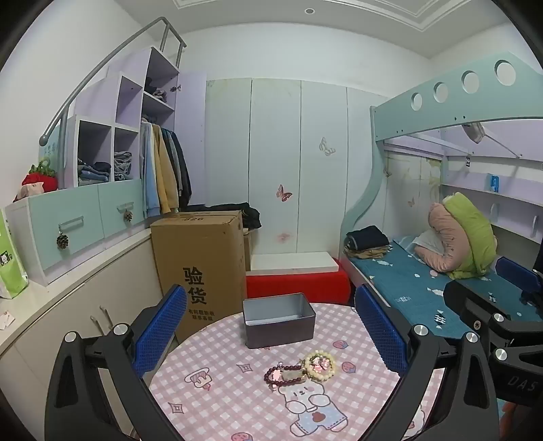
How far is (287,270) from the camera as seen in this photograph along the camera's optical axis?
148.1cm

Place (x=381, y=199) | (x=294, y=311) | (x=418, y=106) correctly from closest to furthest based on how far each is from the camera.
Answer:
(x=294, y=311) → (x=418, y=106) → (x=381, y=199)

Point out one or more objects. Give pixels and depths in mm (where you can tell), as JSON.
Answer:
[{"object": "tall cardboard box", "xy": [201, 264], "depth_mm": 992}, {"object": "red bench", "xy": [298, 285], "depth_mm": 1453}, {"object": "grey open tin box", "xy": [277, 318]}, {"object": "pink checked cloth", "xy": [216, 400], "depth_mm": 251}, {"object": "cream bead bracelet", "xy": [319, 363]}, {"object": "dark red bead bracelet", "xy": [272, 375]}]

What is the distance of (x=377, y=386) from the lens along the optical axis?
0.838 feet

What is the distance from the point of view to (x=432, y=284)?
3.381 ft

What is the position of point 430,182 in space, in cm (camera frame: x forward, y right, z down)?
(165.1, 160.3, -45.7)

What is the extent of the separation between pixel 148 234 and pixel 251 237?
3.002 ft

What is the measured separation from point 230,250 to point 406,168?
1.722 metres

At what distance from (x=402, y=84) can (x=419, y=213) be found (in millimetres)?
1334

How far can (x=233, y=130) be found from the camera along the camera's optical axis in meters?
1.526

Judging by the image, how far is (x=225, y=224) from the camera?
938 mm

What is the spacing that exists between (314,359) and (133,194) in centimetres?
110.5

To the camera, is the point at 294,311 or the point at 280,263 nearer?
the point at 294,311

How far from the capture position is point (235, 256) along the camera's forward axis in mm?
1011

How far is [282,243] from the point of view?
69.69 inches

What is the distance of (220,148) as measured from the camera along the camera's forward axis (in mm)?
1558

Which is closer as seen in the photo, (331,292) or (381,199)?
(331,292)

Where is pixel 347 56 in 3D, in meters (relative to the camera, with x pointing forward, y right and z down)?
(1.374, 0.693, -1.591)
